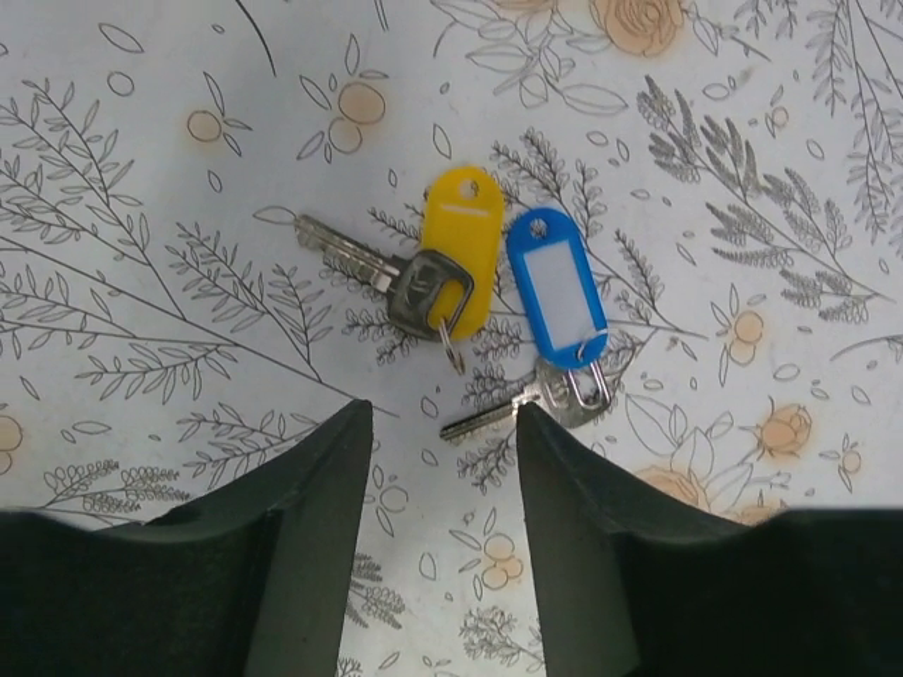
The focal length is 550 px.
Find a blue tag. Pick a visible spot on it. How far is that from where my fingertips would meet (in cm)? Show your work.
Where the fingertips would meet: at (440, 414), depth ~ 14.9 cm
Blue tag: at (546, 254), depth ~ 16.0 cm
Forward = object depth - fingertip depth = 16.0 - 14.9 = 1.1 cm
Right of the fingertips ~ 3.0 cm
Down from the fingertips ~ -4.5 cm
Straight-line distance = sqrt(forward**2 + right**2 + down**2) = sqrt(1.1**2 + 3.0**2 + (-4.5)**2) = 5.5 cm
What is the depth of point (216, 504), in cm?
8.2
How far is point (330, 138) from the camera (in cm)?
15.0
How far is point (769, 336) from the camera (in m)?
0.178
